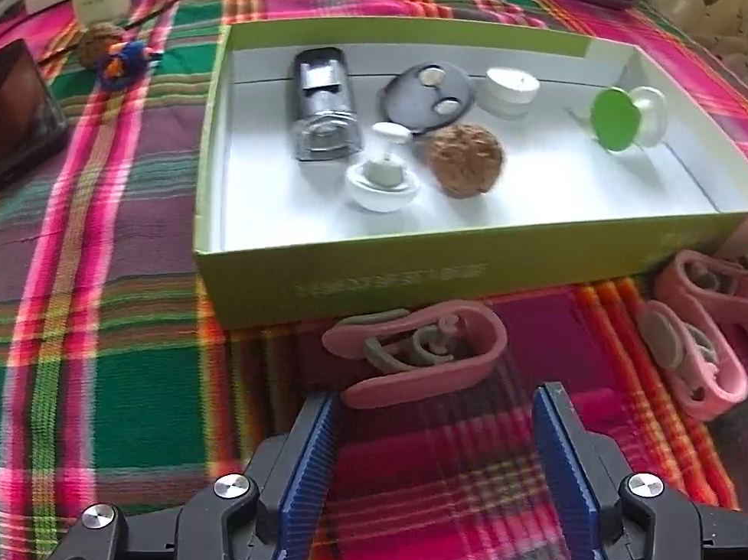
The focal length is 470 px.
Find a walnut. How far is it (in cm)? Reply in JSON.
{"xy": [465, 159], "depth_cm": 16.9}
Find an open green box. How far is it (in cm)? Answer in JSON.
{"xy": [452, 268], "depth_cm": 13.6}
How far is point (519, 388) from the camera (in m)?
0.14
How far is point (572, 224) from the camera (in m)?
0.14
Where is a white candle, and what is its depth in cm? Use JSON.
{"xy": [511, 92], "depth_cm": 21.3}
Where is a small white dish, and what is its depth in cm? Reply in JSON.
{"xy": [381, 183], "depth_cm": 16.0}
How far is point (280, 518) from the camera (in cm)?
6.9
